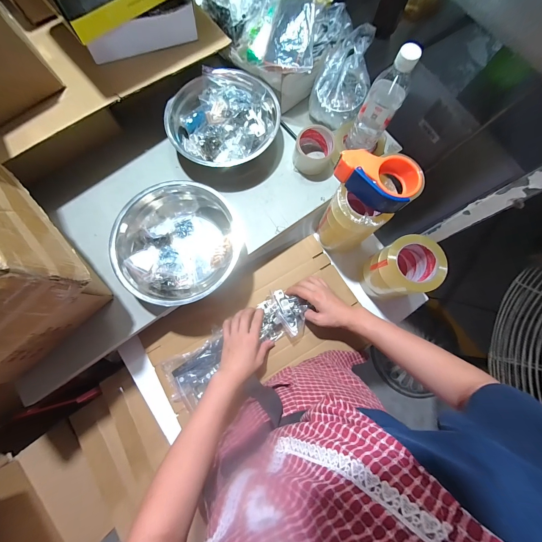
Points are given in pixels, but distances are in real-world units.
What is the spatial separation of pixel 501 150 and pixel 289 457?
706 millimetres

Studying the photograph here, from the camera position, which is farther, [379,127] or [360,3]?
[360,3]

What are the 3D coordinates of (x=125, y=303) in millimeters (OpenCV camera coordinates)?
(-308, 68, 503)

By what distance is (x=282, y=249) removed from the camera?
63.3 cm

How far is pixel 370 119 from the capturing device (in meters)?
0.463

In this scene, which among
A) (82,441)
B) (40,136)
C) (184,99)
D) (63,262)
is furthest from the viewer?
(82,441)

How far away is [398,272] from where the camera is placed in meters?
0.471

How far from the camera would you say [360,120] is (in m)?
0.479

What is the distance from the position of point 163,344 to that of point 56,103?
531mm

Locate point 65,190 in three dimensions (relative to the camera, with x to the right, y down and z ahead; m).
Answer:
(-0.476, -0.186, 0.545)

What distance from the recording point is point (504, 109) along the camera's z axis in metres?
0.482

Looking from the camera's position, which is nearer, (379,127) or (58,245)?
(58,245)

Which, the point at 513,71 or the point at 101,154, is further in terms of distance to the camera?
the point at 101,154

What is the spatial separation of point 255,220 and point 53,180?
447 mm

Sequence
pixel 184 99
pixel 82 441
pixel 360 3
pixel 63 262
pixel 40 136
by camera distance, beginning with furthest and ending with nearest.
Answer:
1. pixel 360 3
2. pixel 82 441
3. pixel 184 99
4. pixel 40 136
5. pixel 63 262

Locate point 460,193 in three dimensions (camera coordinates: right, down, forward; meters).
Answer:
(0.517, -0.213, 0.669)

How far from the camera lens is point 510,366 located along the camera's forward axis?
55.1 cm

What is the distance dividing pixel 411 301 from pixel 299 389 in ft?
1.361

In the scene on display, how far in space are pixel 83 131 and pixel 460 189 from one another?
94.3 cm

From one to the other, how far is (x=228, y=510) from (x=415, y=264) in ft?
1.734

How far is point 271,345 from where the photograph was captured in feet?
1.839

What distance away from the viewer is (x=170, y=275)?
0.485 m

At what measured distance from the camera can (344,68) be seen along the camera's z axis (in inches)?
20.85
